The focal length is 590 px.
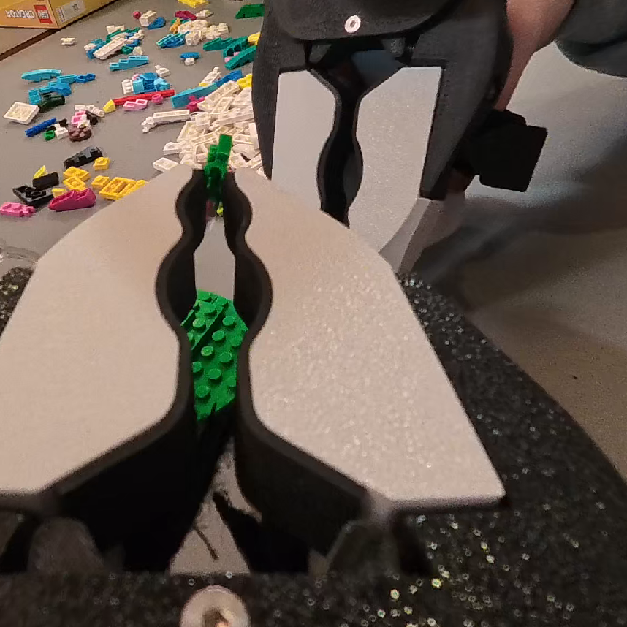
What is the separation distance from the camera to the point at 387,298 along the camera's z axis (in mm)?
94

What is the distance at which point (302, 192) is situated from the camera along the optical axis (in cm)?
21.1

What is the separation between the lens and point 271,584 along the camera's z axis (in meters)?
0.057

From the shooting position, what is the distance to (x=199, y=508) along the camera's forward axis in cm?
18.1

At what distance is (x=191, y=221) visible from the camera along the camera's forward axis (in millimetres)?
117

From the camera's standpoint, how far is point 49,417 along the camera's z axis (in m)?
0.070

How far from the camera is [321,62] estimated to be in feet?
0.675

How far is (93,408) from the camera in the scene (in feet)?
0.235
